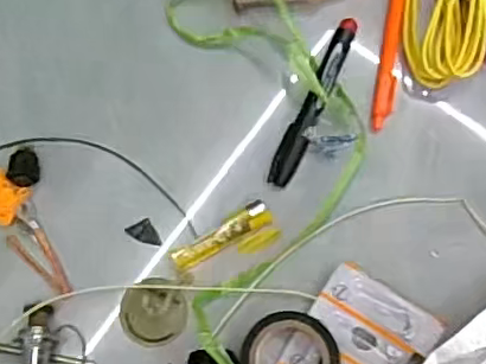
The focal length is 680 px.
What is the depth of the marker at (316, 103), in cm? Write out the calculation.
Edges: (353, 19), (273, 187)
True size parallel to the image plane ≈ 13.3 cm
Apparent size = √((353 − 273)² + (187 − 19)²) = 186 px
Depth = focal length × true size ÷ apparent size = 680 × 13.3 ÷ 186 = 48.6 cm
